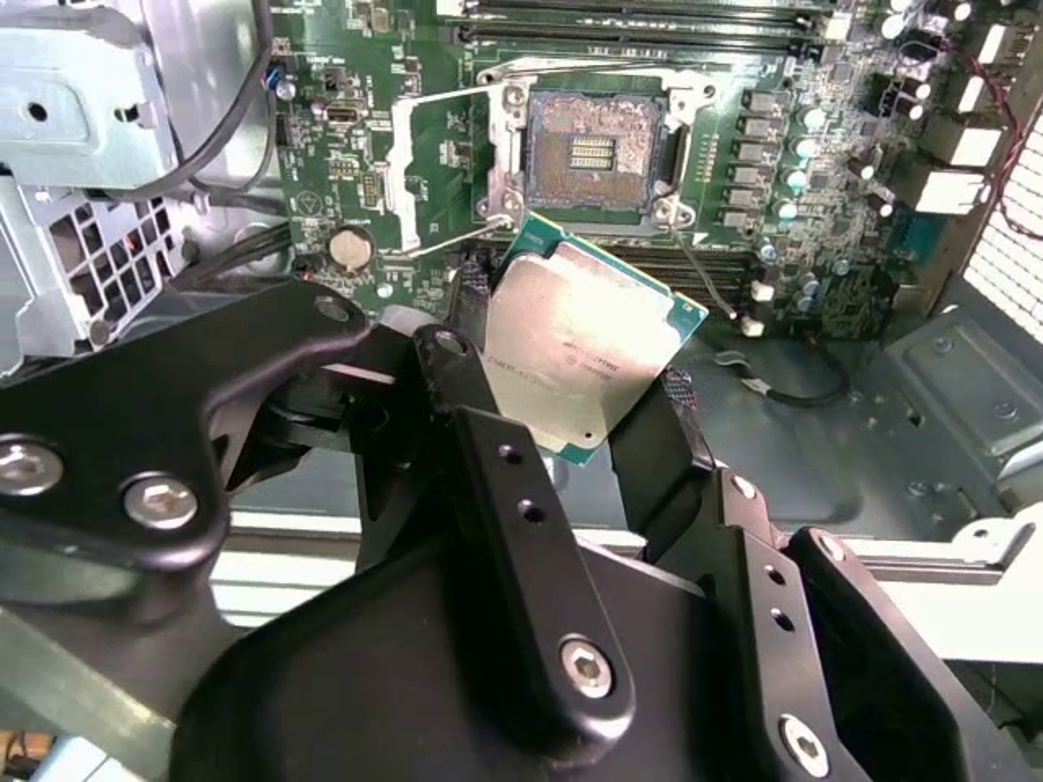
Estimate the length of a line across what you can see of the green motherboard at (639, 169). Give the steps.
Physical size ≈ 30.3 cm
Opposite edges: (282, 169), (985, 169)
Size in pixels = 985 - 282 = 703 px
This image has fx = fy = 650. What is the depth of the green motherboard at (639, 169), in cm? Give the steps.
Depth = focal length × physical size / size in pixels = 650 × 30.3 / 703 = 28.0 cm
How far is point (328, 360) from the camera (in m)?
0.10
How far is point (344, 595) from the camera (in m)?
0.07
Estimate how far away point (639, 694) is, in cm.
7.2
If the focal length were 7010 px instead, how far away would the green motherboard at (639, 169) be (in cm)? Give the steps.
Depth = focal length × physical size / size in pixels = 7010 × 30.3 / 703 = 302.1 cm
